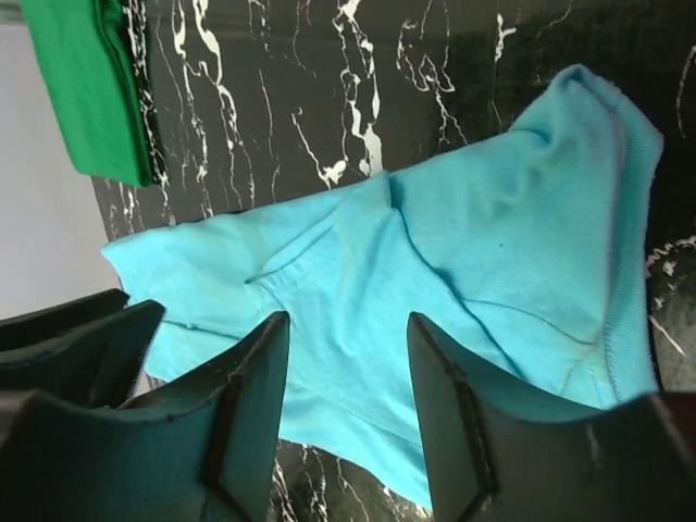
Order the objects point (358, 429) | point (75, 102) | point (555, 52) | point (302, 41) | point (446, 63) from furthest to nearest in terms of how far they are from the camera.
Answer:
point (75, 102), point (358, 429), point (302, 41), point (446, 63), point (555, 52)

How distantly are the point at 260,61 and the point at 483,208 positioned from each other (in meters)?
0.180

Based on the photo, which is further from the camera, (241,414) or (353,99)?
(353,99)

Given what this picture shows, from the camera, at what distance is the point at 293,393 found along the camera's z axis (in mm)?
327

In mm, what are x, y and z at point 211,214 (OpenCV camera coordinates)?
(-123, -44, 371)

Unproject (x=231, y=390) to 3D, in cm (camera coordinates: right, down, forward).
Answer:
(-2.3, 2.4, 8.1)

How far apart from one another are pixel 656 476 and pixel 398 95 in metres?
0.196

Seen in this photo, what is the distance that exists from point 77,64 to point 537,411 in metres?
0.533

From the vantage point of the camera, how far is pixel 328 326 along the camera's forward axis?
0.918 ft

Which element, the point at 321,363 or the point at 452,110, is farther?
the point at 321,363

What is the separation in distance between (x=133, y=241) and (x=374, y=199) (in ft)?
1.287

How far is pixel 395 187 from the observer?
0.206m

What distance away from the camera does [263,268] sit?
1.043 ft

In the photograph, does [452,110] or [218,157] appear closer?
[452,110]

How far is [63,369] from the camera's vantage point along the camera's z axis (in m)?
0.207

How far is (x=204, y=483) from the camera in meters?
0.065

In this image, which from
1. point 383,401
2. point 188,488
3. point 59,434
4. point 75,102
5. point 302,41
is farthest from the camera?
point 75,102

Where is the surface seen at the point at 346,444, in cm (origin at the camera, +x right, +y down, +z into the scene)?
(-0.4, 12.7, 30.3)

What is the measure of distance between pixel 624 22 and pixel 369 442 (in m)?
0.255

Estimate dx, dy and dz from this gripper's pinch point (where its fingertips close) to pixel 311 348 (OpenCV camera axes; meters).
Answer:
(-0.026, 0.037, 0.142)

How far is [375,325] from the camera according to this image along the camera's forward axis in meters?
0.249

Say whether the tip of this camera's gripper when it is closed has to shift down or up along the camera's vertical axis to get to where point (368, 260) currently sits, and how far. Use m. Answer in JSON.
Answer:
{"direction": "up", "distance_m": 0.022}

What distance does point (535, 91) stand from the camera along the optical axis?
0.161 m

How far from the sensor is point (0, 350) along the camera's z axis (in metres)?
0.230

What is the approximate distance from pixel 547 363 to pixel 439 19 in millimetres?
152

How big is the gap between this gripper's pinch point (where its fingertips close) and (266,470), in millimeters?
56

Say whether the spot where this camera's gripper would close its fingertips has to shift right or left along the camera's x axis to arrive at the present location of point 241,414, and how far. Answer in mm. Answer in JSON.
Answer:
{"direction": "left", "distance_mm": 20}
